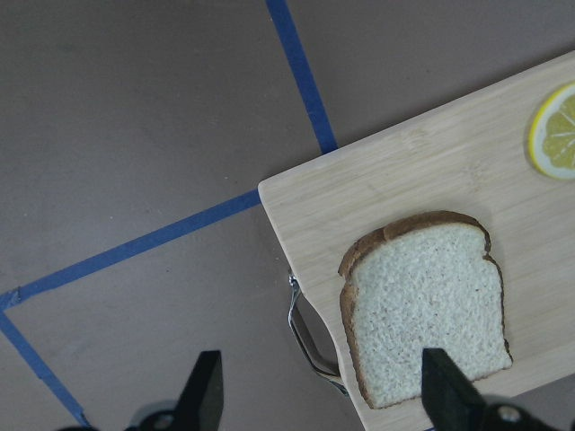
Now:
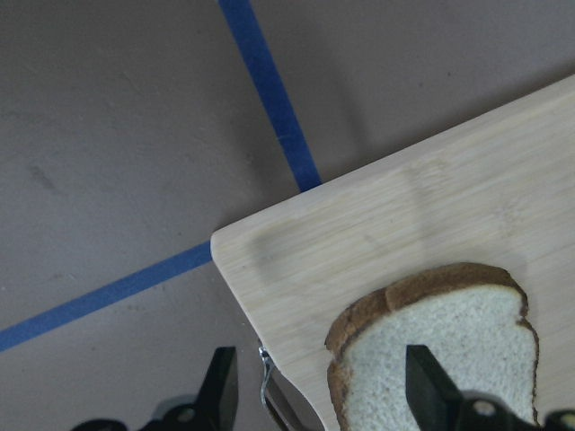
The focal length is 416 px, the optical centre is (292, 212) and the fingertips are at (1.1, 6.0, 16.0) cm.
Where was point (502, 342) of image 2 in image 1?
[473, 274]
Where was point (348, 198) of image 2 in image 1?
[356, 155]
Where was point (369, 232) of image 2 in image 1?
[371, 182]
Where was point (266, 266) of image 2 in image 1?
[297, 204]
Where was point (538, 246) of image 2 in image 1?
[499, 201]
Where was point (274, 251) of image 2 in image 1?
[303, 193]
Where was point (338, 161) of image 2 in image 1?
[349, 132]
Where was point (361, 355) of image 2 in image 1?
[365, 277]
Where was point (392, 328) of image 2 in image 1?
[387, 255]
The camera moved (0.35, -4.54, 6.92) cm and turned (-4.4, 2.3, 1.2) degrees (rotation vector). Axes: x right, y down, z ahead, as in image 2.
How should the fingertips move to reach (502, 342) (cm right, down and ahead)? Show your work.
Same point in image 1: (473, 274)
Lens distortion: small
With the camera's turn undone = (473, 274) rotated by (4.4, -2.3, -1.2) degrees = (453, 237)
Parallax in y = 237 - 342 = -105 px
Pixels from centre = 237 - 212 = 25 px
Depth = (focal length * move down - pixels from centre * move ahead) / parallax = (416 * (-4.54) - 25 * 6.92) / (-105) = (-1888.64 - 173) / (-105) = -2061.64 / (-105) = 19.6 cm
Right of the camera = (x - centre x) * depth / focal length = (502 - 292) * 19.6 / 416 = 9.9 cm
Down from the camera = (y - centre y) * depth / focal length = (342 - 212) * 19.6 / 416 = 6.1 cm
From the fingertips = (right, down, depth) - fingertips = (9.9, 6.1, 19.6) - (1.1, 6.0, 16.0) = (8.8, 0.1, 3.6) cm
Between the fingers? no
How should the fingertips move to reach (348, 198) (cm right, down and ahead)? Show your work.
Same point in image 1: (356, 155)
Lens distortion: small
With the camera's turn undone = (356, 155) rotated by (4.4, -2.3, -1.2) degrees = (338, 121)
Parallax in y = 121 - 198 = -77 px
Pixels from centre = 121 - 212 = -91 px
Depth = (focal length * move down - pixels from centre * move ahead) / parallax = (416 * (-4.54) - (-91) * 6.92) / (-77) = (-1888.64 - (-629.72)) / (-77) = -1258.92 / (-77) = 16.3 cm
Right of the camera = (x - centre x) * depth / focal length = (348 - 292) * 16.3 / 416 = 2.2 cm
Down from the camera = (y - centre y) * depth / focal length = (198 - 212) * 16.3 / 416 = -0.5 cm
From the fingertips = (right, down, depth) - fingertips = (2.2, -0.5, 16.3) - (1.1, 6.0, 16.0) = (1.1, -6.5, 0.3) cm
Between the fingers? no
